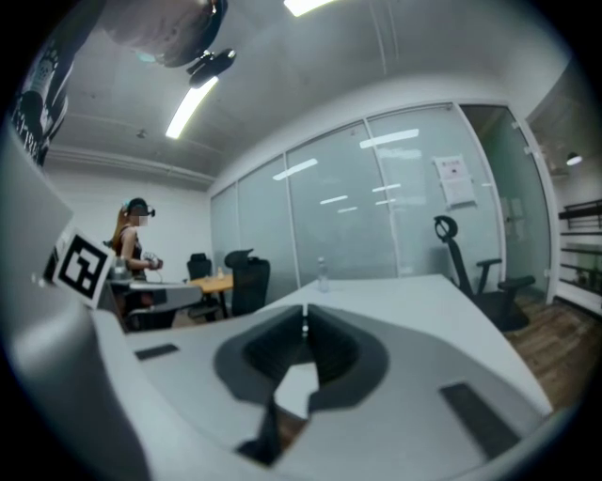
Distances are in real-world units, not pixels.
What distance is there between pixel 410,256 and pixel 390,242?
about 21cm

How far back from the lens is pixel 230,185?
about 240cm

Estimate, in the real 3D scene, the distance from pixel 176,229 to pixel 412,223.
about 383cm

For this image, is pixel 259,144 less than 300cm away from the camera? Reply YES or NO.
YES

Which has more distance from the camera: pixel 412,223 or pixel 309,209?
pixel 309,209

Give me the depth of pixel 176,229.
about 233cm

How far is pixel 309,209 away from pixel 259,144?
about 155cm

